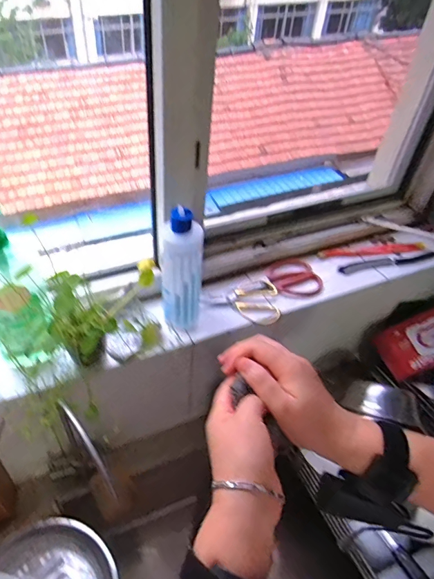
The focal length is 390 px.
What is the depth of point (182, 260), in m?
0.594
